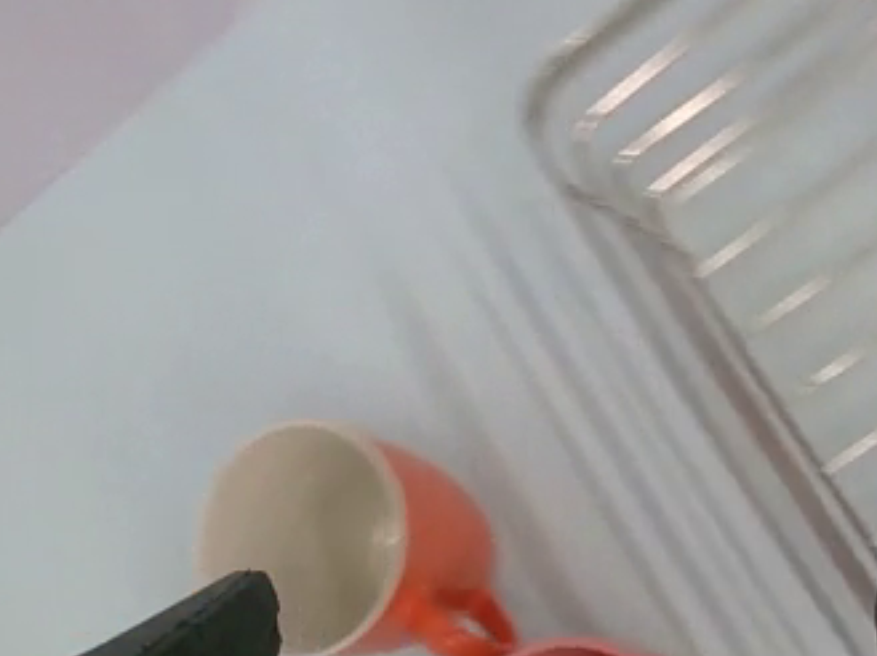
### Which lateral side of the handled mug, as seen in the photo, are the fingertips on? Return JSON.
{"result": "right"}

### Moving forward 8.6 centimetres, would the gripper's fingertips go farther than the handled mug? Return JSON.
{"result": false}

